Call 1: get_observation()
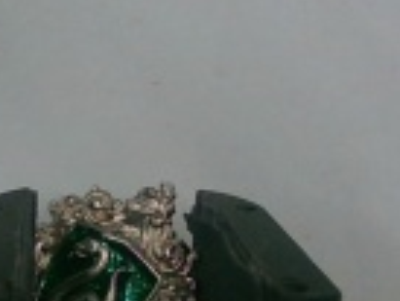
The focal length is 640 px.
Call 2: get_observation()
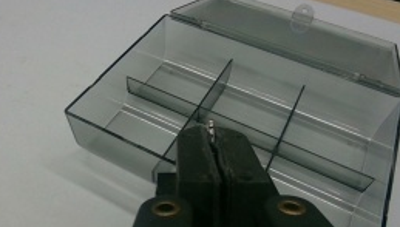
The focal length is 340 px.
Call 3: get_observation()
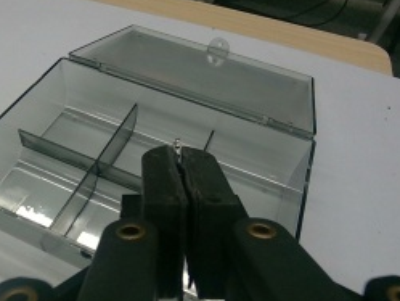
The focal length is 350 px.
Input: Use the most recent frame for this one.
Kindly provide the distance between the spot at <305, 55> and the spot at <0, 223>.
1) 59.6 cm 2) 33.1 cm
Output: 2)
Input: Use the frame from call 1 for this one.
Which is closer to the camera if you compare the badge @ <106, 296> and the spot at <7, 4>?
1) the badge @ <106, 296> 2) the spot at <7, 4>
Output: 1)
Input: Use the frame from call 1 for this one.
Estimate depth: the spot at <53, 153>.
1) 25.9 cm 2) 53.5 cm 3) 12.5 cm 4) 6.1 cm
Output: 3)
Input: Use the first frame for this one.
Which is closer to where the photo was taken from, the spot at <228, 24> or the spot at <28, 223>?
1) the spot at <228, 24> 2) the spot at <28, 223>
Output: 2)
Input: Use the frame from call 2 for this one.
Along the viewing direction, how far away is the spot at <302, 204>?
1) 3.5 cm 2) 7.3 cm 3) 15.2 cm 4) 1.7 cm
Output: 2)
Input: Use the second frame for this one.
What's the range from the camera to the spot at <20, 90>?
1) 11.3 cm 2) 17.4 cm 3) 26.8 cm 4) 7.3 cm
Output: 3)
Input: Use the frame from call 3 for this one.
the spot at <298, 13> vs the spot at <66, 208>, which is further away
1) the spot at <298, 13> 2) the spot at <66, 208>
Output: 1)
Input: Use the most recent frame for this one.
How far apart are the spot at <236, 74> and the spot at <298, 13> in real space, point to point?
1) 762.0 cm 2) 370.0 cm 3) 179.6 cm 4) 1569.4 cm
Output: 3)
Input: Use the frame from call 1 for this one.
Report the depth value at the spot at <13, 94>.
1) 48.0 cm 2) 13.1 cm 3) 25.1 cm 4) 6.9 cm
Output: 2)
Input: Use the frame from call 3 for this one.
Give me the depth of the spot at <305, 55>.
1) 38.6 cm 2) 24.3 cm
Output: 1)
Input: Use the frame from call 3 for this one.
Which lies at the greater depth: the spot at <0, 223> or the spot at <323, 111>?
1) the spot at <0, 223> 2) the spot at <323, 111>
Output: 2)
